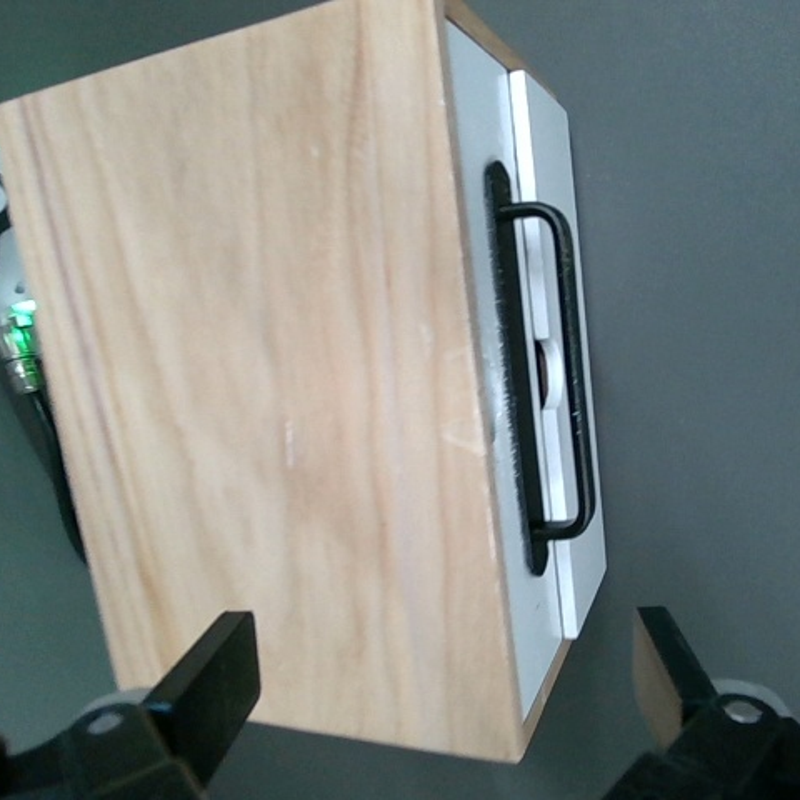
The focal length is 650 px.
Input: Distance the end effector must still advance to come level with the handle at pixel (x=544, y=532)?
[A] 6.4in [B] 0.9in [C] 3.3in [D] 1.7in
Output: [A] 6.4in
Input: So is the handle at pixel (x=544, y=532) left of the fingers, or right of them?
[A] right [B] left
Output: [A] right
